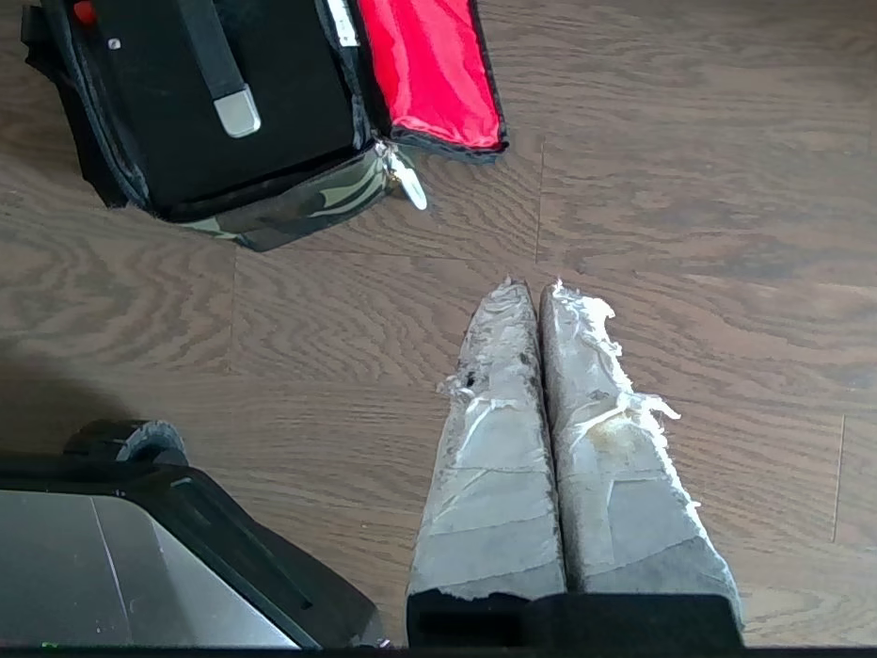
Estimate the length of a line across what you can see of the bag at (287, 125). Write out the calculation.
True size ≈ 42.0 cm
Edge pixels: (70, 125), (503, 125)
Apparent size = 503 - 70 = 433 px
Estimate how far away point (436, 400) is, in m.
0.605
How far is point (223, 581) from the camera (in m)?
0.366
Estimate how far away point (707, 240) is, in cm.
59.1
